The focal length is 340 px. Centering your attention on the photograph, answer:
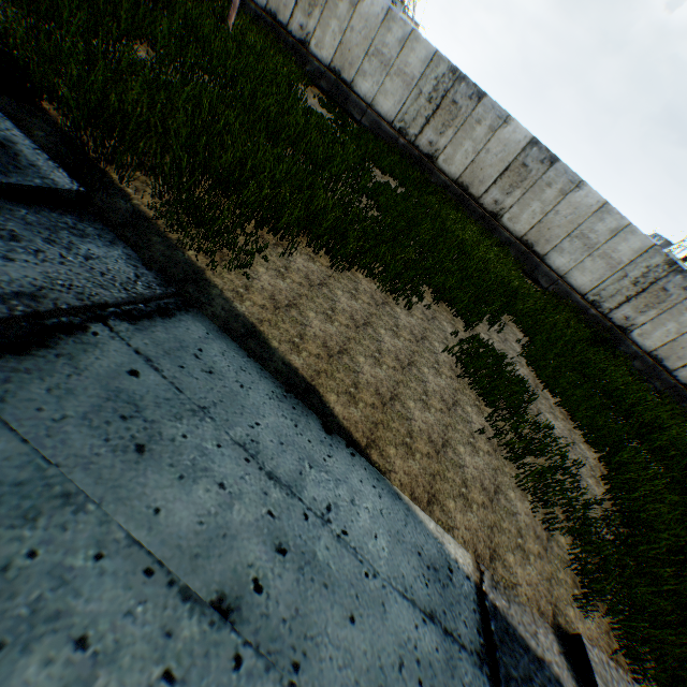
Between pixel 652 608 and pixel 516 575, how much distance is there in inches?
111

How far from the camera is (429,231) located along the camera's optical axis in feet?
33.2

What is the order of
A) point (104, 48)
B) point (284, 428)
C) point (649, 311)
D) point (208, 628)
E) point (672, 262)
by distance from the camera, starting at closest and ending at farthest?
point (208, 628)
point (284, 428)
point (104, 48)
point (672, 262)
point (649, 311)

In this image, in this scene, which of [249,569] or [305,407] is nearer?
[249,569]

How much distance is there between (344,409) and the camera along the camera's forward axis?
4293mm

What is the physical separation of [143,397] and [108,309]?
1008mm

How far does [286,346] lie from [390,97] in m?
14.5

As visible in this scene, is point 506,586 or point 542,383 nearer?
point 506,586

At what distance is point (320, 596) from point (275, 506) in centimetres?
68

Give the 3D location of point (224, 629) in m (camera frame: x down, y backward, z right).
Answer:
(1.55, -1.86, -0.64)

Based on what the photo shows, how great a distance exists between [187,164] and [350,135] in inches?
362

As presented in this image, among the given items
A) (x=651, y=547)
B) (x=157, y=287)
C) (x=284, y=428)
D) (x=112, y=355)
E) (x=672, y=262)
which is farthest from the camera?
(x=672, y=262)

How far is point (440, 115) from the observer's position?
1390 cm

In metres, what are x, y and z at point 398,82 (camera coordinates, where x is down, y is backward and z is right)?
(-10.63, -13.97, 2.25)

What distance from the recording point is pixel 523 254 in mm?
14891

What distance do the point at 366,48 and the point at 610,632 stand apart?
18480mm

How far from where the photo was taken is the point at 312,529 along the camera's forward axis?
2.74 metres

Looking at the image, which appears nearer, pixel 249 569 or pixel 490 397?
pixel 249 569

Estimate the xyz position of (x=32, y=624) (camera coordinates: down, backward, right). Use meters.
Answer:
(1.24, -1.52, -1.37)

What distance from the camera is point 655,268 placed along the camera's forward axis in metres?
13.3

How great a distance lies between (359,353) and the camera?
16.9ft

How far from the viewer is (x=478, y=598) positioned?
348 cm

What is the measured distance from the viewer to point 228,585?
2023mm
